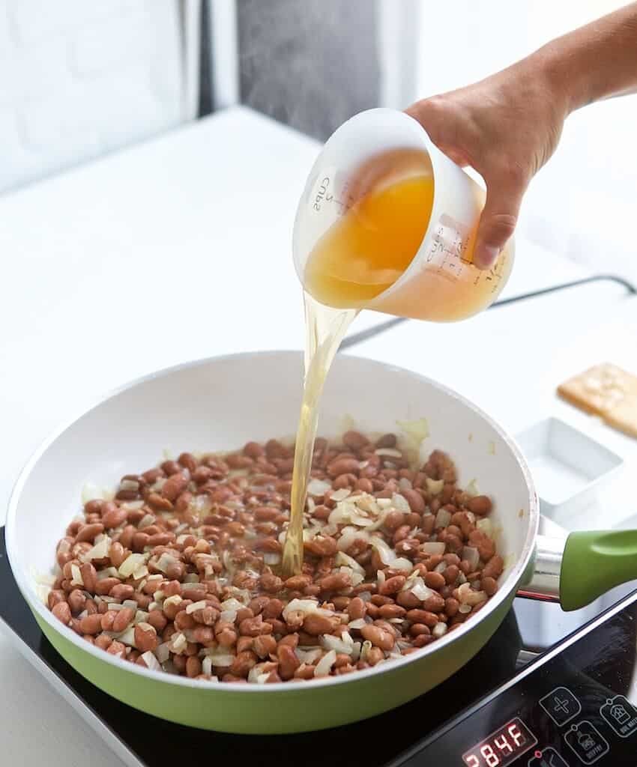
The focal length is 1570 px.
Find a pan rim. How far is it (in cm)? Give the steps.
Position in the image: (258, 687)
Endpoints: (8, 549), (534, 538)
Apparent size = sqrt((534 - 8)**2 + (549 - 538)**2) = 526 px
Actual size ~ 25.3 cm
Distance = focal length * actual size / apparent size = 1570 * 25.3 / 526 = 75.5 cm
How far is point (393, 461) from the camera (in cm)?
95.4
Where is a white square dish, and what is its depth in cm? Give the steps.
Position in the image: (566, 467)
Endpoints: (537, 422), (590, 505)
Apparent size = sqrt((590 - 537)**2 + (505 - 422)**2) = 98 px
Actual size ~ 6.1 cm
Distance = focal length * actual size / apparent size = 1570 * 6.1 / 98 = 97.7 cm
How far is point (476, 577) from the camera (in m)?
0.846
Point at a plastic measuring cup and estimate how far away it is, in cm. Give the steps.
Position in the image: (444, 234)
Endpoints: (330, 136), (485, 307)
Apparent size = sqrt((485 - 330)**2 + (307 - 136)**2) = 231 px
Actual size ~ 12.1 cm
Distance = focal length * actual size / apparent size = 1570 * 12.1 / 231 = 82.2 cm
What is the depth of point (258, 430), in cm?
99.1
